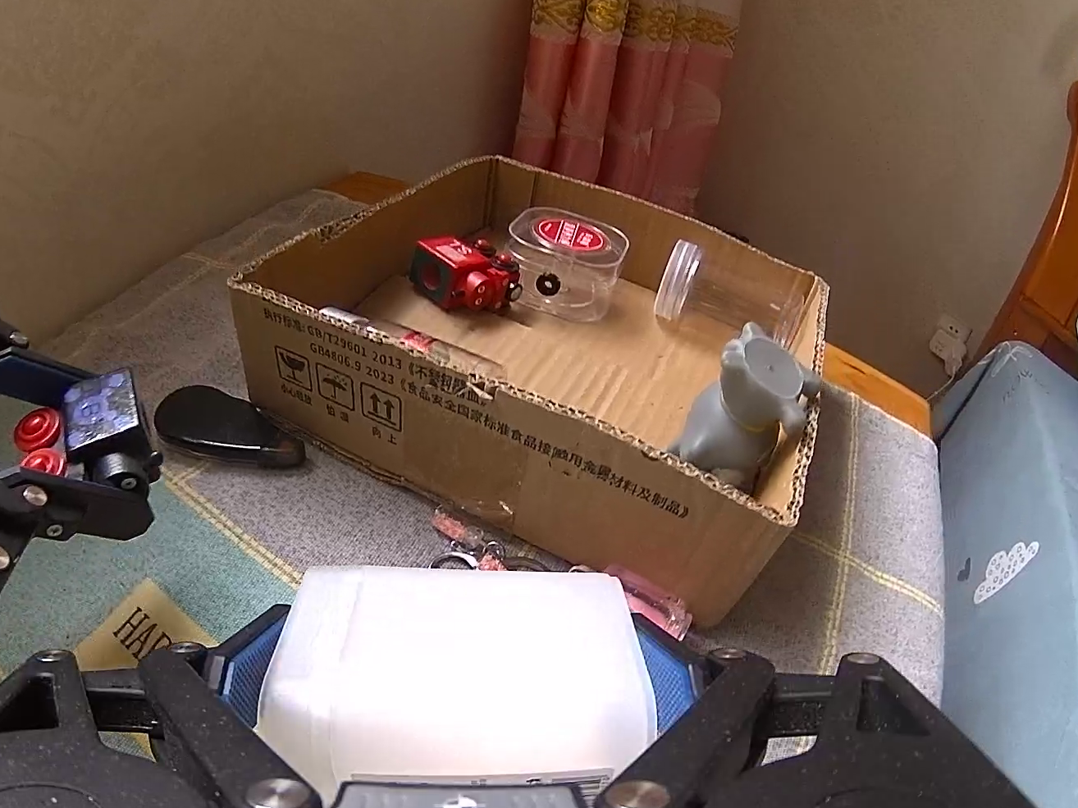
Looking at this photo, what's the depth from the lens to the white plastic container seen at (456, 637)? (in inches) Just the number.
4.4
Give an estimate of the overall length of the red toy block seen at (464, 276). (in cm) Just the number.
6.4
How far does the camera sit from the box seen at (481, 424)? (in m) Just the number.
0.228
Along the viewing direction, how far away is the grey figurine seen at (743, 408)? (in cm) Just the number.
22.8
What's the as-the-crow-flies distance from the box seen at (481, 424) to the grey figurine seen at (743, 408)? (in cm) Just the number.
10.8
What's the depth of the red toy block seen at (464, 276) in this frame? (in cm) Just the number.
32.9
